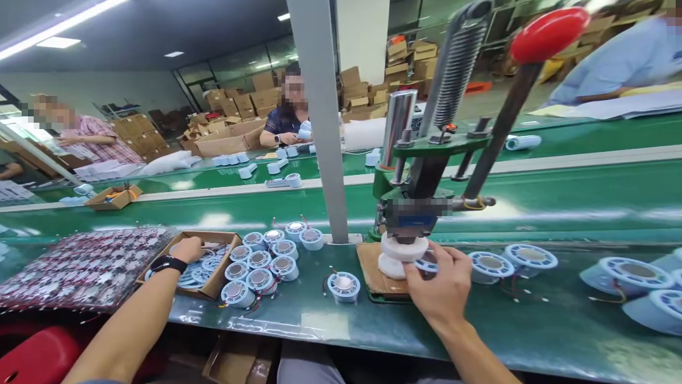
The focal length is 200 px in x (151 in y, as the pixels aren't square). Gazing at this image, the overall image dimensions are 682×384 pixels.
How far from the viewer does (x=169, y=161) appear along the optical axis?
114.9 centimetres

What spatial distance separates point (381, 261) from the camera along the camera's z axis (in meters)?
0.422

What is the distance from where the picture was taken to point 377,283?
1.306 ft

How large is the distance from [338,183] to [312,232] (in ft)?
0.675

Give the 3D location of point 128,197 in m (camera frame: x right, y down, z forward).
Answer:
(-1.100, 0.027, 0.787)

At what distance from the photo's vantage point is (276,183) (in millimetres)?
784

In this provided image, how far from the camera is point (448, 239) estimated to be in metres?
0.550

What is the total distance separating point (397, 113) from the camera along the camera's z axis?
290 millimetres

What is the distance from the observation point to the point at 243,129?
65.74 inches

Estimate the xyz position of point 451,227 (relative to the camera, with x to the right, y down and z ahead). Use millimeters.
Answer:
(261, 120, 597)

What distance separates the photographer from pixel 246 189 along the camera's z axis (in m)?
0.825

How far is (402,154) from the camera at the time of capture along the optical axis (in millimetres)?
224

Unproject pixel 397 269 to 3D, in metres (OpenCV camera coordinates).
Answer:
(0.100, 0.193, 0.410)
